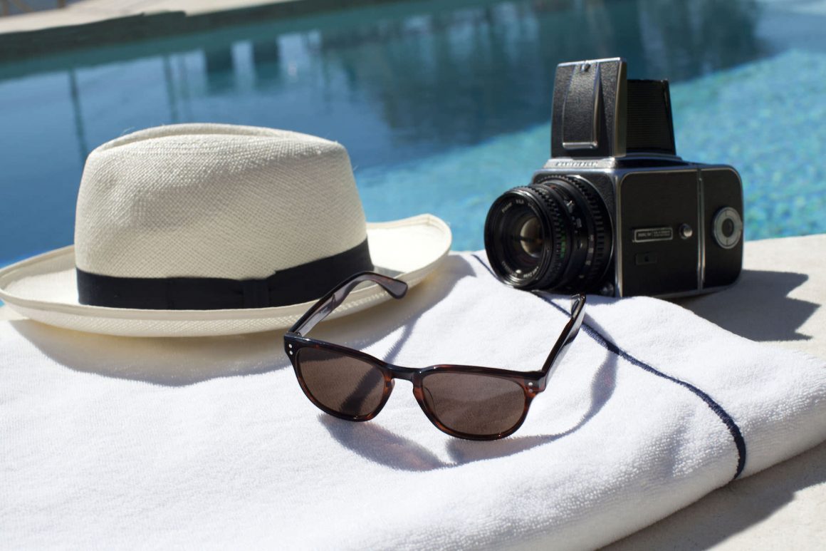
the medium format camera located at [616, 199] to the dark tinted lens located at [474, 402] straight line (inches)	9.1
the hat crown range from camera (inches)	28.5
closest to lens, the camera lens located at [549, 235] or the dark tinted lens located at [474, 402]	dark tinted lens
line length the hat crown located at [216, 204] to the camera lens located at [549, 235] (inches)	8.3
